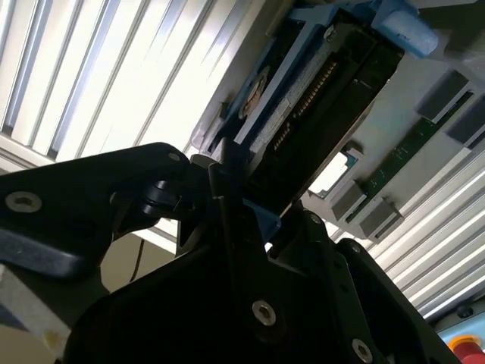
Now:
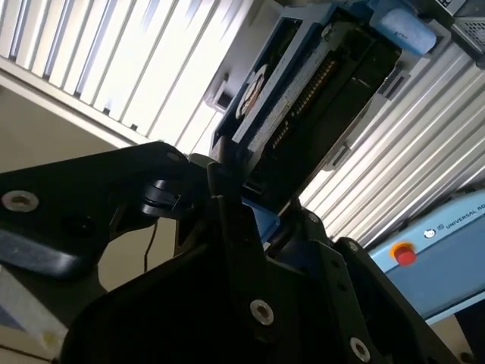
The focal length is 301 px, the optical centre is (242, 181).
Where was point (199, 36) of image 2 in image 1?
[186, 51]
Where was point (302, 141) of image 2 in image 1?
moved
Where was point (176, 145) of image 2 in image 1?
hidden
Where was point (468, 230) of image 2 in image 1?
out of view
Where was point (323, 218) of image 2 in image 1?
hidden
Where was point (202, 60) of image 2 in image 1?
[190, 86]
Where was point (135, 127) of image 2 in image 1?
hidden
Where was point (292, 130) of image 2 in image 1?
moved
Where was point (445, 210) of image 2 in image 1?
out of view
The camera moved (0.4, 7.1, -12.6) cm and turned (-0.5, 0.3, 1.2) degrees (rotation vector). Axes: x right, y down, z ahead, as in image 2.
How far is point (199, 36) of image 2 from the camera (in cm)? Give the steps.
Same point in image 1: (186, 51)
Lens distortion: small
Without the rotation = (186, 51) rotated by (0.5, -0.3, -1.2) degrees = (181, 49)
Disparity in x = 181 − 199 = -18 px
Pixels from centre = 181 − 242 = -61 px
Depth = (focal length × move right − pixels from centre × move ahead) / disparity = (301 × 0.4 − (-61) × (-12.6)) / (-18) = (120.4 − 768.6) / (-18) = -648.2 / (-18) = 36.0 cm
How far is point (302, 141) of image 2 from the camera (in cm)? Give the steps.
Same point in image 1: it moved, so can't triangulate
Depth by eye ≈ 12.2 cm
